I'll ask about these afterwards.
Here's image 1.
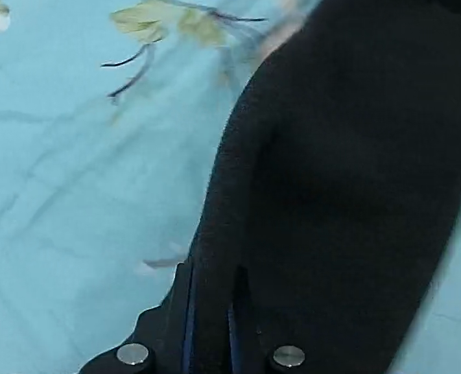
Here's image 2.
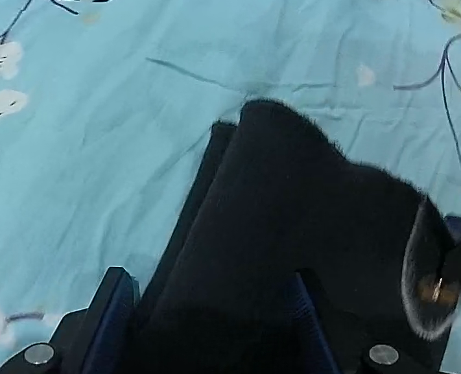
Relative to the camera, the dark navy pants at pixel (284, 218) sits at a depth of 12.8 centimetres.
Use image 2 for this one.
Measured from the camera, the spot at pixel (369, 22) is 17.3 centimetres away.
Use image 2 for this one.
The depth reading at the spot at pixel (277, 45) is 15.9 centimetres.
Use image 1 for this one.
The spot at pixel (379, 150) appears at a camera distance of 16.1 centimetres.
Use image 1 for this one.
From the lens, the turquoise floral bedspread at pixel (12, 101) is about 15.0 centimetres away.
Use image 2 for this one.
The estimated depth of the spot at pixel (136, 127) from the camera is 13.8 centimetres.
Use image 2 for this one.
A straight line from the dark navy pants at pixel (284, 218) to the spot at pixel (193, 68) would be 6.8 centimetres long.
